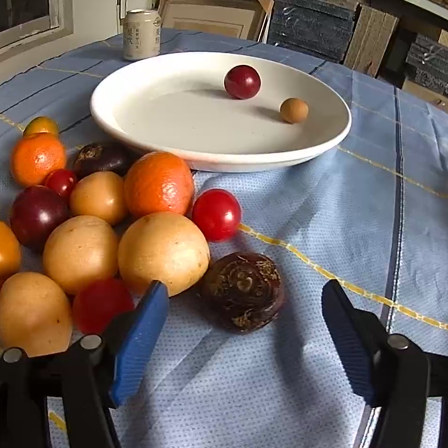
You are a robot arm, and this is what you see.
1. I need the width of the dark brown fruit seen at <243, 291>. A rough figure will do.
0.04 meters
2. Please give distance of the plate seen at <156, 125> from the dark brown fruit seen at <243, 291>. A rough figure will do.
0.19 meters
